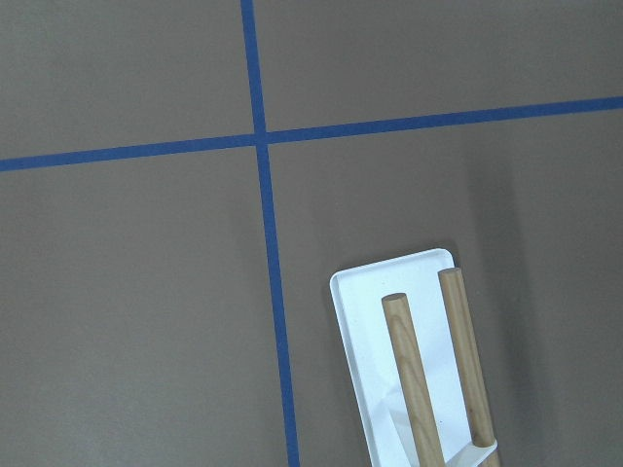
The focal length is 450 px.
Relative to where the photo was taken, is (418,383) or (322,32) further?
(322,32)

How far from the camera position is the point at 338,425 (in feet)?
1.30

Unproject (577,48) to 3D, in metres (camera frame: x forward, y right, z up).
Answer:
(0.371, 0.219, 0.155)

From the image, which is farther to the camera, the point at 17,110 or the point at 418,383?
the point at 17,110

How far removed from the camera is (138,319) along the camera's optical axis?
0.39 metres

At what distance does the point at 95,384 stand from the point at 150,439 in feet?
0.22

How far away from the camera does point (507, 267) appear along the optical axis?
0.39 m

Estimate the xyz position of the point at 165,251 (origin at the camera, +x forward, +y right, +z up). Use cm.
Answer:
(38.6, -12.4, -1.3)

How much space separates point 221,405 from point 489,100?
13.58 inches

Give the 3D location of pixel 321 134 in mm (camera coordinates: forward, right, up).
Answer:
(378, 8, 85)

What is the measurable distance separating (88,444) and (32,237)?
0.19 metres

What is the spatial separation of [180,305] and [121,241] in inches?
2.92

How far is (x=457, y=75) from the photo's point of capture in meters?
0.37

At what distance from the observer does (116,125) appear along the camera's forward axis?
1.239 feet

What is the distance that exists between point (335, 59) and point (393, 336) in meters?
0.23

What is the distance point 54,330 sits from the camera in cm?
39.1

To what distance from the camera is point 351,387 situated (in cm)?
39.4

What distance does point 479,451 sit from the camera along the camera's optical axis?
296 millimetres

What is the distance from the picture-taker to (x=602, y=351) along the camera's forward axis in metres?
0.39
